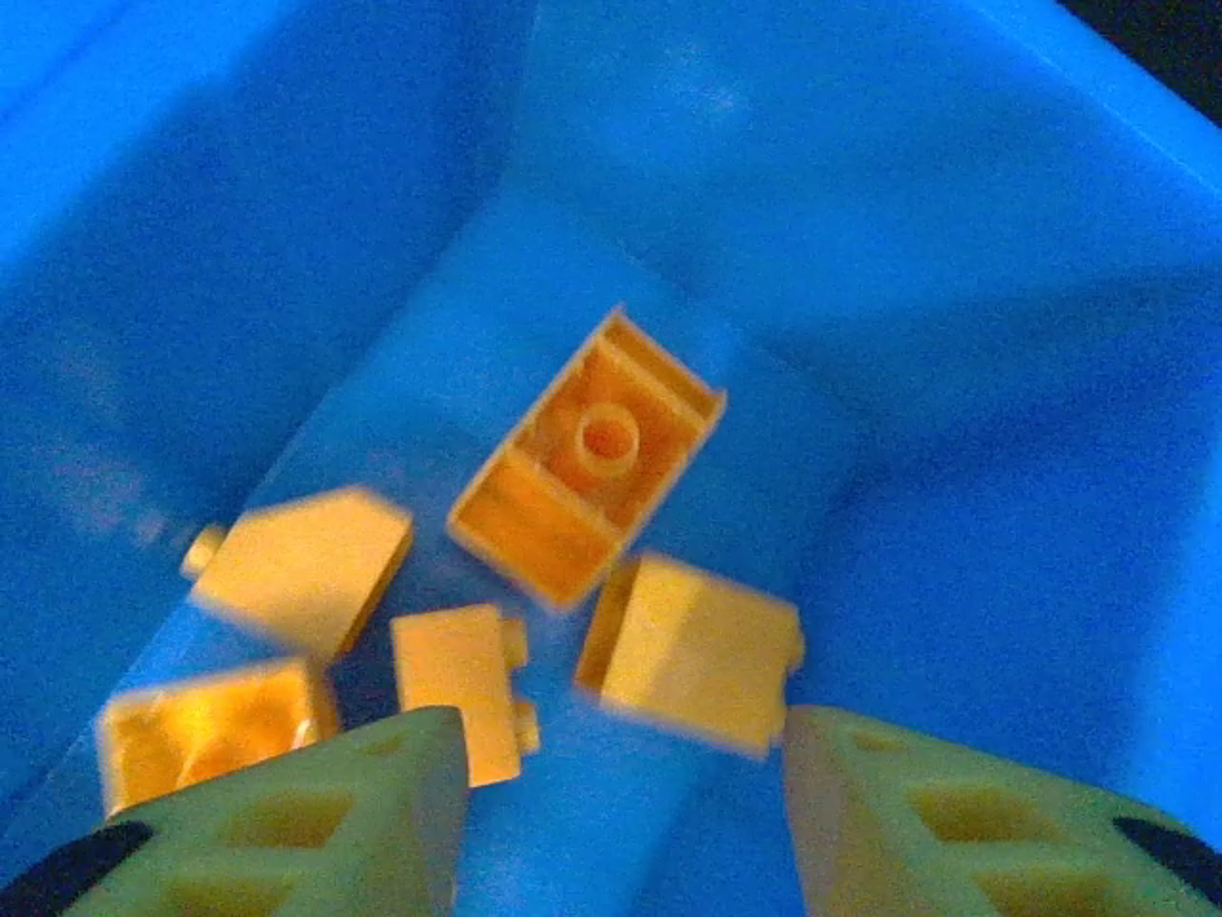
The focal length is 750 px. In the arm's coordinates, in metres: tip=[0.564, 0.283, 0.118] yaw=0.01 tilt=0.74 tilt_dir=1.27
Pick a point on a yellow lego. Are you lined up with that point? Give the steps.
Yellow lego: pixel (566, 491)
Spot straight below the gripper: (543, 707)
Offset right in the picture: about 0.001 m
Offset up in the picture: about 0.042 m
Picture right, in the arm's axes = (cos(yaw), sin(yaw)) = (cos(0.01), sin(0.01)) = (1.000, 0.010)
Picture up, in the arm's axes = (-sin(yaw), cos(yaw)) = (-0.010, 1.000)
Move = offset right * picture right + offset up * picture up = 0.001 * (1.000, 0.010) + 0.042 * (-0.010, 1.000) = (0.001, 0.042) m
Target = tip + move = (0.564, 0.283) + (0.001, 0.042) = (0.565, 0.325) m
Length of the move = sqrt(0.001^2 + 0.042^2) = 0.042 m
Lined up (within 0.02 m)? 0.042 >= 0.02, so no
